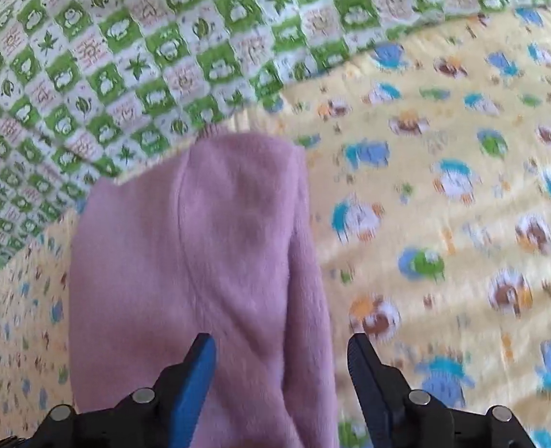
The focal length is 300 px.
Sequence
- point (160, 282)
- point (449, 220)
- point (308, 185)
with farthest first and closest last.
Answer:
point (308, 185)
point (160, 282)
point (449, 220)

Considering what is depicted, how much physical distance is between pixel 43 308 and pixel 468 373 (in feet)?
1.63

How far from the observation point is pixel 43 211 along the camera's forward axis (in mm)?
388

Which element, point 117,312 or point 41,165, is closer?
point 117,312

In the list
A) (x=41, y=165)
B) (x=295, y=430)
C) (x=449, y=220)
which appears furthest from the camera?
(x=41, y=165)

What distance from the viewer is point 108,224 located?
0.25m

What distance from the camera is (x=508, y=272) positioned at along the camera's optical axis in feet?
0.46

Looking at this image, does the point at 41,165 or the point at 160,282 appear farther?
the point at 41,165

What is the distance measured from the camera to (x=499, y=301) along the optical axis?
0.14m

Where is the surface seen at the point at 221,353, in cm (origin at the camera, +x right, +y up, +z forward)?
(-3.1, -7.2, 15.3)

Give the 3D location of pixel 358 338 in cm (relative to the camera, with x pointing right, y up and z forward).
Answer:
(3.0, -4.1, 9.9)

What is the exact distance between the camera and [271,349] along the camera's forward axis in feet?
0.50

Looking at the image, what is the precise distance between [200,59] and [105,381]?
0.991 feet

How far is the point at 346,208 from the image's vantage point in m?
0.20

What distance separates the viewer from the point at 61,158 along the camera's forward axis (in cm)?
31.8

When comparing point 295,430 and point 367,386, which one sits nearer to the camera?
point 367,386

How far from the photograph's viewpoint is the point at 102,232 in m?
0.24

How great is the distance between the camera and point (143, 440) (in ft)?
0.17

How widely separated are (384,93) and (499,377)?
9.77 inches

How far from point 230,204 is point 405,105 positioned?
0.568 feet

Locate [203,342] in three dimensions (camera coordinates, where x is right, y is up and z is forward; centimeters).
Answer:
(-2.8, -4.5, 10.5)

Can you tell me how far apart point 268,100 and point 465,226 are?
0.23 m

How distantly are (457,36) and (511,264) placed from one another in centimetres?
23.6
